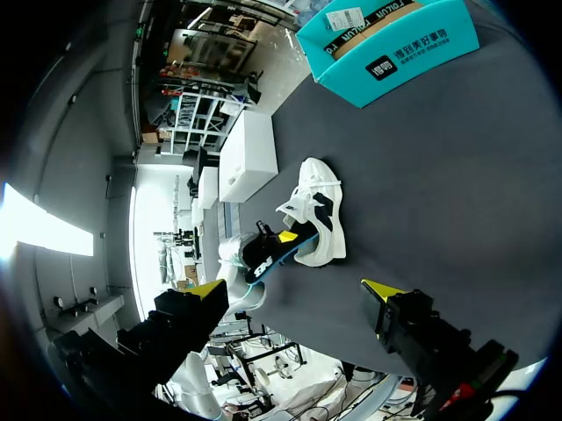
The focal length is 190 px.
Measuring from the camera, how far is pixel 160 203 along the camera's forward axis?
377.6 centimetres

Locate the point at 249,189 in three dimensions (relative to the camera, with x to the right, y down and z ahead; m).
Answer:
(-0.199, -0.120, 0.803)

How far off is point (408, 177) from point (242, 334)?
2490 mm

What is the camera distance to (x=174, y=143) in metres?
4.01

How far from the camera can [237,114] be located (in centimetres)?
313.6

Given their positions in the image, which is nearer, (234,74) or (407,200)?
(407,200)

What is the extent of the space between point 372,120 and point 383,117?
0.03 meters

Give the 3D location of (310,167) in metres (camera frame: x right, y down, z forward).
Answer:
(0.042, -0.128, 0.471)

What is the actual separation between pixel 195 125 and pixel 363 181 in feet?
15.08

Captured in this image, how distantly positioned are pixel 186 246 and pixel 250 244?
421.2 centimetres

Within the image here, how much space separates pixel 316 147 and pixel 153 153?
5370 millimetres

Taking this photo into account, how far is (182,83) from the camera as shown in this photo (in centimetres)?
217.4

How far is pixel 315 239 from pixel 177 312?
391 mm

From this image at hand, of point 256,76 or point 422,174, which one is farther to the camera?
point 256,76

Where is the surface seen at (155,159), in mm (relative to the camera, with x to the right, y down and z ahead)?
(-3788, -1553, 3823)

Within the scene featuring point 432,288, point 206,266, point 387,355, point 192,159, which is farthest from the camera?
point 192,159

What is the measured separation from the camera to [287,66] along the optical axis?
209.8 cm

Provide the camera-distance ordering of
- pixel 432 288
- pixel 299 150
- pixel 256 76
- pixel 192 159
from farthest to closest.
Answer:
pixel 192 159 > pixel 256 76 > pixel 299 150 > pixel 432 288

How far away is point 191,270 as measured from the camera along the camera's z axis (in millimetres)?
3909

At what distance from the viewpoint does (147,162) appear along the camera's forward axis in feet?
12.06

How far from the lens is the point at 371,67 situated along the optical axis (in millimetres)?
256

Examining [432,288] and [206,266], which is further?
[206,266]

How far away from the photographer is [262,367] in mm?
2751
